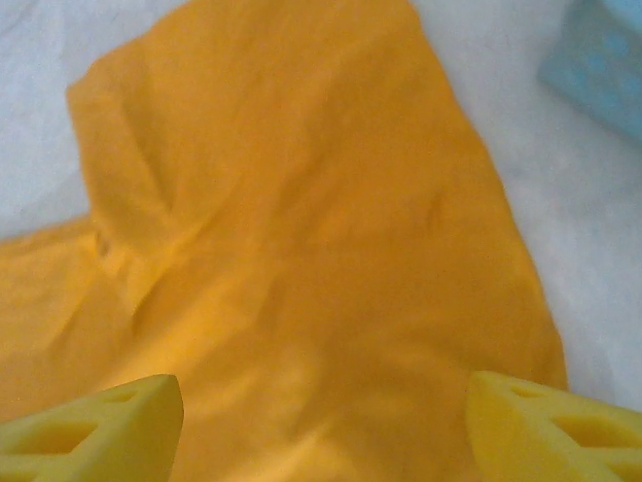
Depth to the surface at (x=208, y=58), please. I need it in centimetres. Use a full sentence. The depth of the surface at (x=208, y=58) is 21.3 centimetres.
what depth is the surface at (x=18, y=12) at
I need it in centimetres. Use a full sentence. The surface at (x=18, y=12) lies at roughly 23.9 centimetres from the camera.
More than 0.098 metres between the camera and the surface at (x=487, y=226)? Yes
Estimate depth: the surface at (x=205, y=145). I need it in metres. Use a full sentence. Relative to the camera, the surface at (x=205, y=145) sits at a depth of 0.211 metres.
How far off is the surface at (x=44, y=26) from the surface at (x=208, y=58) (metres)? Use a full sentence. Going straight from the surface at (x=208, y=58) to the surface at (x=44, y=26) covers 0.110 metres.
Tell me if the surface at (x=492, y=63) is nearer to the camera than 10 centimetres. No
